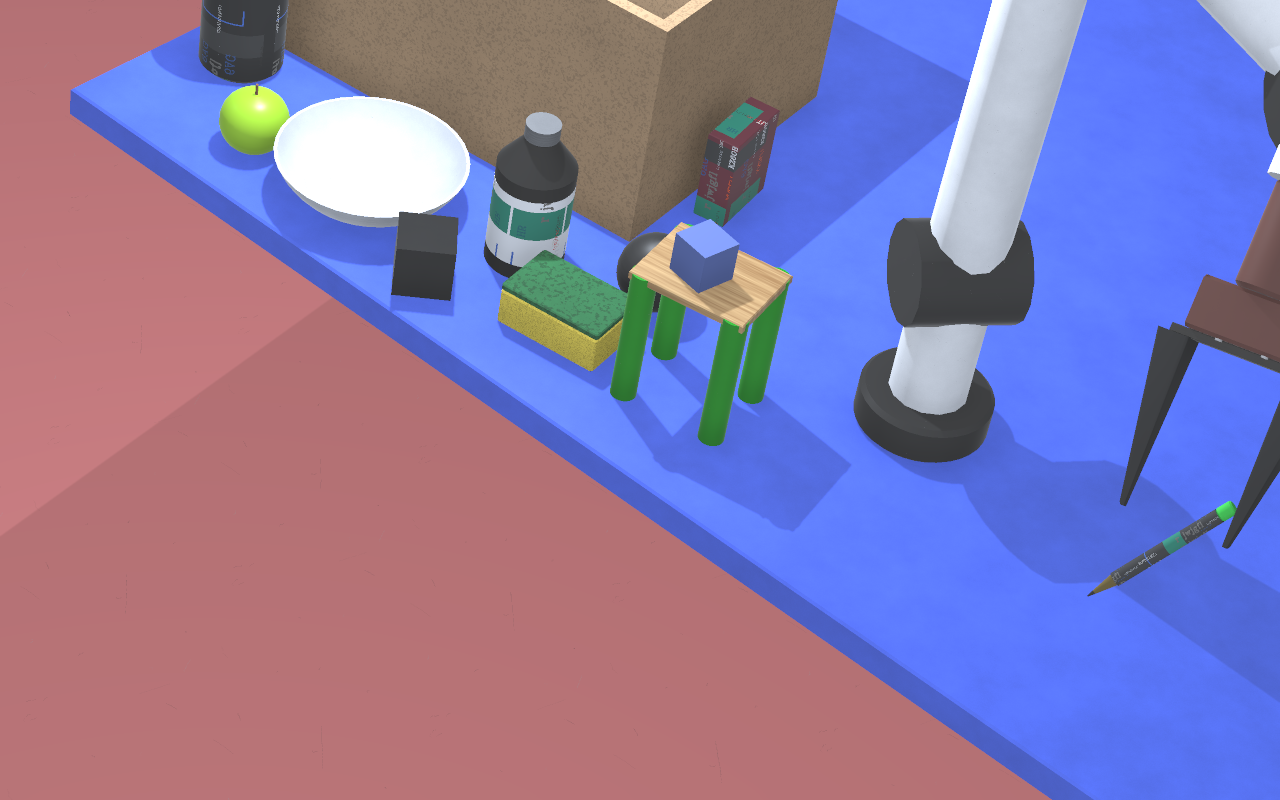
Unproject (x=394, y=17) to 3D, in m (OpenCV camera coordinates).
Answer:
(-0.213, -0.332, 2.740)

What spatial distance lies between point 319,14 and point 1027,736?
3.080 ft

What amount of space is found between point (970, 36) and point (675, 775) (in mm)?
890

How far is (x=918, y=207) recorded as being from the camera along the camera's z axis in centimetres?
280.2

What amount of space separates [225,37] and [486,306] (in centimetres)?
36.4

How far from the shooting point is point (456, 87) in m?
2.738

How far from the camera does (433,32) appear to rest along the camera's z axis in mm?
2721

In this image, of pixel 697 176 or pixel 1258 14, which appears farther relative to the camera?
pixel 697 176

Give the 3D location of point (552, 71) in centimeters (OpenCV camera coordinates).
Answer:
(-7.4, -27.6, 266.0)

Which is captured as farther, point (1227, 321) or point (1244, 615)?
point (1244, 615)

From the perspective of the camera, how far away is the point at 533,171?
2.582 metres

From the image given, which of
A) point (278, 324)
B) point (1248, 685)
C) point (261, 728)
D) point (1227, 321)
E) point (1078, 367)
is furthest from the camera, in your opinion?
point (278, 324)

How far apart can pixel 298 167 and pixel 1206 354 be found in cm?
79.2

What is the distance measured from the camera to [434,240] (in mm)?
2592

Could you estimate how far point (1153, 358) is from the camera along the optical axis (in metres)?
2.108

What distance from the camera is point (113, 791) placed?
3276 mm

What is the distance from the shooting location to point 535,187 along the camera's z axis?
2.583 metres

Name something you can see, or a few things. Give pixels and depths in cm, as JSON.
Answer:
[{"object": "box", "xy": [736, 161], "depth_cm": 269.3}, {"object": "bottle", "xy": [531, 197], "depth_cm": 258.8}]
